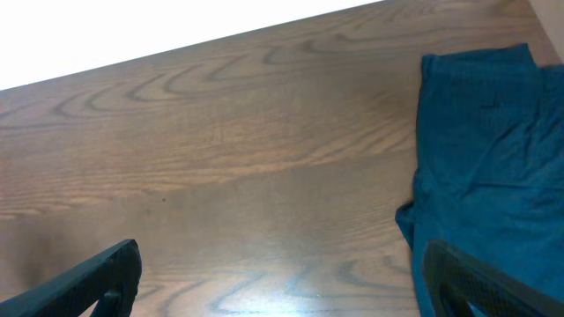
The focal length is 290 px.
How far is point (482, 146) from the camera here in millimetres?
496

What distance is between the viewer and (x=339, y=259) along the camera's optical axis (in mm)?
492

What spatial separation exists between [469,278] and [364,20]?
2.177 feet

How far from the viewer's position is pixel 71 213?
0.60 meters

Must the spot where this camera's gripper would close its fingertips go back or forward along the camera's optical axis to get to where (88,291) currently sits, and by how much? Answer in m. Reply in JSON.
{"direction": "back", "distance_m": 0.025}

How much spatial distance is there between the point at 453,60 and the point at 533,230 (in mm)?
332

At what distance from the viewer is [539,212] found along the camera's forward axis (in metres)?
0.45

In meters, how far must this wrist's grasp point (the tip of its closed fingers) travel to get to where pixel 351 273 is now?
0.44

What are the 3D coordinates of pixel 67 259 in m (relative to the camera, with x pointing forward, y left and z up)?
(0.575, 0.430, -0.208)

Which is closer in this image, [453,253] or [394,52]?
[453,253]

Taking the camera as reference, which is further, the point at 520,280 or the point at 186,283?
the point at 186,283

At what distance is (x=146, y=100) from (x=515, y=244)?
2.497 ft

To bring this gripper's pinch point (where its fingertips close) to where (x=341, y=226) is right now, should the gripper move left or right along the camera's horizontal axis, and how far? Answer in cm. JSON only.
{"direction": "right", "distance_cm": 11.0}

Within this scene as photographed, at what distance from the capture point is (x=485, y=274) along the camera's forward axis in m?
0.07

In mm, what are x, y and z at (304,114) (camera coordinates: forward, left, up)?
(586, -51, 88)

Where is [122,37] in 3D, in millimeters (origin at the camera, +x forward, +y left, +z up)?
(626, 348, 265)

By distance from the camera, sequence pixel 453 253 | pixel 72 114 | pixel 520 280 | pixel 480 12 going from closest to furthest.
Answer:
1. pixel 453 253
2. pixel 520 280
3. pixel 480 12
4. pixel 72 114

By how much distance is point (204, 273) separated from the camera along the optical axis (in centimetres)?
52.2

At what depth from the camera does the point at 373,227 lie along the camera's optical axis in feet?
1.64

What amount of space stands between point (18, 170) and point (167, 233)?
0.42 meters

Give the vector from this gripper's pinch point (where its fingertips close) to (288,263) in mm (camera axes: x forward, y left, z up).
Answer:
(409, -16, -153)

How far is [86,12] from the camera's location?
1.831 feet

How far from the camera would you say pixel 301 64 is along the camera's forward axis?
0.62 m

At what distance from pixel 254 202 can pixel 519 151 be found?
472 millimetres

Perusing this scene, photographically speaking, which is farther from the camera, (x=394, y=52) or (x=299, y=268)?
(x=394, y=52)

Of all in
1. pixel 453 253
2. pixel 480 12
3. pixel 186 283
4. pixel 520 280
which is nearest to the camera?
pixel 453 253

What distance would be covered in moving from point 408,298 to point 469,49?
1.604 feet
